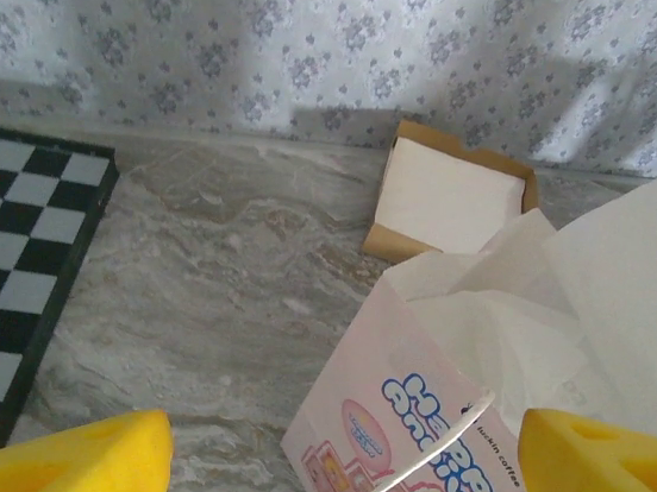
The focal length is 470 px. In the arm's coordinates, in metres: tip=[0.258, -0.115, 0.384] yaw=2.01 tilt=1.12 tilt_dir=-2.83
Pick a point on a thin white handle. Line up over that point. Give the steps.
Thin white handle: pixel (479, 408)
Going straight down, the gripper lands: below the image
Gap right in the image ~ 0.068 m
Gap up in the image ~ 0.033 m
Image right, in the arm's axes = (cos(yaw), sin(yaw)) = (cos(2.01), sin(2.01)) = (-0.425, 0.905)
Image up, in the arm's axes = (-sin(yaw), cos(yaw)) = (-0.905, -0.425)
Move = gap right * image right + gap up * image up = 0.068 * (-0.425, 0.905) + 0.033 * (-0.905, -0.425) = (-0.059, 0.048) m
Goal = tip + move = (0.258, -0.115) + (-0.059, 0.048) = (0.199, -0.067) m
Distance to move = sqrt((-0.059)**2 + 0.048**2) = 0.076 m
Already lined up (within 0.02 m)? 0.076 >= 0.02, so no
